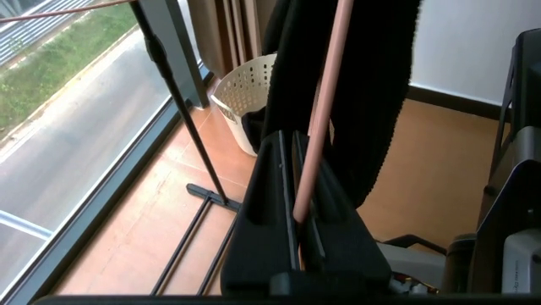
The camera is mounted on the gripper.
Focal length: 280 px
[request] What's the depth of the point at (406,207) in this frame in cm?
[reply] 116.7 cm
[request] Work out how far the point at (226,213) is from the camera's viewpoint. Report lengths in cm.
[reply] 119.3 cm
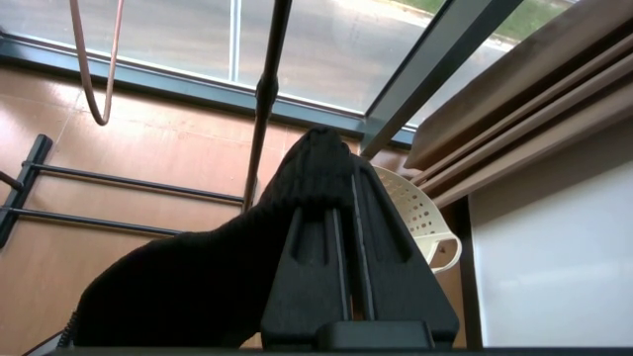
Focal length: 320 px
[request] What's the depth of the point at (555,245) in this frame in cm?
[reply] 97.3 cm
[request] Work out how far the point at (518,289) is from the camera's viewpoint. Report lengths in cm.
[reply] 107.1 cm
